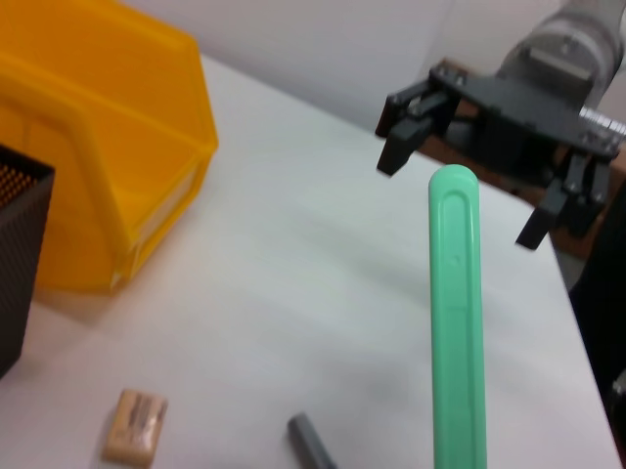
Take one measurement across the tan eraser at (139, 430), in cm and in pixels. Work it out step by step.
Physical size ≈ 2.1 cm
Edge pixels: (113, 423), (158, 435)
Size in the image = √((158 - 113)² + (435 - 423)²) = 47 px
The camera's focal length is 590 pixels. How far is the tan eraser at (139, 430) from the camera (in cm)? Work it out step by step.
Depth = focal length · physical size / size in the image = 590 · 2.1 / 47 = 26.4 cm
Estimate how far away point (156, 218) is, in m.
0.338
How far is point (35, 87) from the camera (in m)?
0.257
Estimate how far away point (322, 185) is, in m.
0.554
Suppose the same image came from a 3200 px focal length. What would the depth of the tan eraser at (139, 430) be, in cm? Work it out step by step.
Depth = focal length · physical size / size in the image = 3200 · 2.1 / 47 = 143.0 cm
